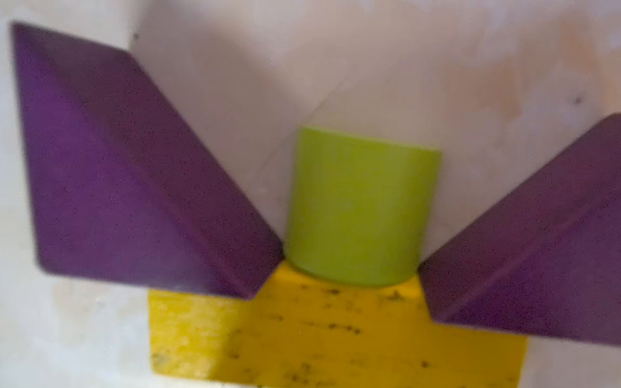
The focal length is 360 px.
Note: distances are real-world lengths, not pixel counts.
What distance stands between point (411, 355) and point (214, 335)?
48 mm

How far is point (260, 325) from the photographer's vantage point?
8.8 centimetres

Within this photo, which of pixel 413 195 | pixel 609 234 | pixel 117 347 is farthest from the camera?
pixel 117 347

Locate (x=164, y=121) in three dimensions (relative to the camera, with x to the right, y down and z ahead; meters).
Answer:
(-0.033, -0.015, 0.091)

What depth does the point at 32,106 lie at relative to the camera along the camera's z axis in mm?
74

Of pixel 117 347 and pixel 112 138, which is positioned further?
pixel 117 347

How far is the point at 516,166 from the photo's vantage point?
3.41 inches

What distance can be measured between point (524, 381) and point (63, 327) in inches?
5.29

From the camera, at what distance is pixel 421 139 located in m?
0.09

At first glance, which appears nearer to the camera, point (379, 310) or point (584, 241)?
point (584, 241)

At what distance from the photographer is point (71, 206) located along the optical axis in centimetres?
7.6

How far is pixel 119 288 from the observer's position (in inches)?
4.29

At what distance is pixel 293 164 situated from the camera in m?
0.10

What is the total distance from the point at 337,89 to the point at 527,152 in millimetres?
50

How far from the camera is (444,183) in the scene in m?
0.09

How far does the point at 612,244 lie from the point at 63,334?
0.14m

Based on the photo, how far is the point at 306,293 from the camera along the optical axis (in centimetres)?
8.5

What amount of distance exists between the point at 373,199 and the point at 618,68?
0.221 feet

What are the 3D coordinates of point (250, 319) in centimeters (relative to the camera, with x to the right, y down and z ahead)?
(-1.4, 2.9, 8.8)

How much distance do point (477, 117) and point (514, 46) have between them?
1.7 cm

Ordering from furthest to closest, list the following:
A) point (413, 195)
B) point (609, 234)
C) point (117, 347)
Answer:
point (117, 347) > point (413, 195) > point (609, 234)

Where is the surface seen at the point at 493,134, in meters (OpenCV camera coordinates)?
(0.046, -0.014, 0.087)

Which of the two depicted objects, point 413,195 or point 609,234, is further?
point 413,195
